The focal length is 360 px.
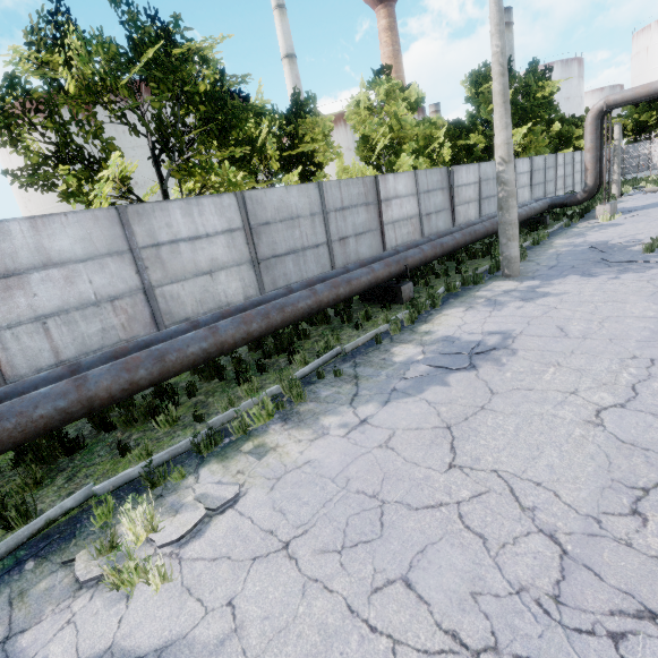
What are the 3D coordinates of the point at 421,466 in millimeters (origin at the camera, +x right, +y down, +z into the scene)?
(1010, 1481, 3988)

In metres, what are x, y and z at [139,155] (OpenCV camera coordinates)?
(-34.07, -31.33, 64.46)

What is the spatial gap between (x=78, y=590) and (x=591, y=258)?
1322 cm

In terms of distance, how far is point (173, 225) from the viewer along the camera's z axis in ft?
27.7

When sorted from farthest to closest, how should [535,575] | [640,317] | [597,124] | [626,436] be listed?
[597,124] > [640,317] > [626,436] > [535,575]

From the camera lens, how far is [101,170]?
10.3 meters

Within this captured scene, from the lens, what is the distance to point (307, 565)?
315 cm

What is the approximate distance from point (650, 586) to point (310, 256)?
33.1 feet

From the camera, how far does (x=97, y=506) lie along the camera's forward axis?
405 centimetres

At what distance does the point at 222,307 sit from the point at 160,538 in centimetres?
649

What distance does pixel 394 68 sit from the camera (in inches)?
2521

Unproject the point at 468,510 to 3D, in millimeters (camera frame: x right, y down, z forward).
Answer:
(1267, 1640, 3347)

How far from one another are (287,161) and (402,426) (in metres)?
13.4

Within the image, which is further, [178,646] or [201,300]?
[201,300]

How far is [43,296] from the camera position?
272 inches

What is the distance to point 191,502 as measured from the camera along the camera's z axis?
4.12 meters

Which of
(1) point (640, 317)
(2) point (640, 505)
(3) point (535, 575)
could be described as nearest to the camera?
(3) point (535, 575)

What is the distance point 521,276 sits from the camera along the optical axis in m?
10.3

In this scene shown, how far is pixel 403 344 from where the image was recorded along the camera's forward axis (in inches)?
286

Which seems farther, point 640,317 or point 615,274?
point 615,274

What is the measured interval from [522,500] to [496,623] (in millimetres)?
1143

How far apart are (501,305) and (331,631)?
747 cm

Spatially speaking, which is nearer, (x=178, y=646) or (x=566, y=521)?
(x=178, y=646)
